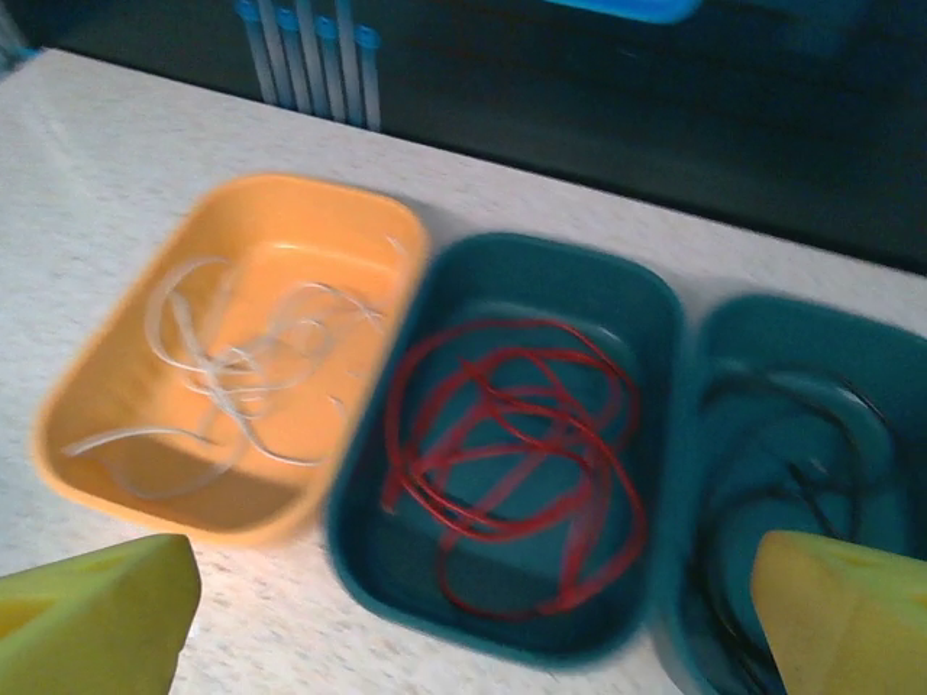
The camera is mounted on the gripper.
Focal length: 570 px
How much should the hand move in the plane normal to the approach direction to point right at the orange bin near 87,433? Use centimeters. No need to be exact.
Go 22 centimeters to the left and 11 centimeters down.

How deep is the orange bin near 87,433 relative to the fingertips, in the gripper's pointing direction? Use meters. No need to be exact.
That'd be 0.20 meters.

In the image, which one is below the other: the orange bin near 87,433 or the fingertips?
The fingertips appear below the orange bin near 87,433 in the image.

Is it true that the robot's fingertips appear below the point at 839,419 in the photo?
Yes.

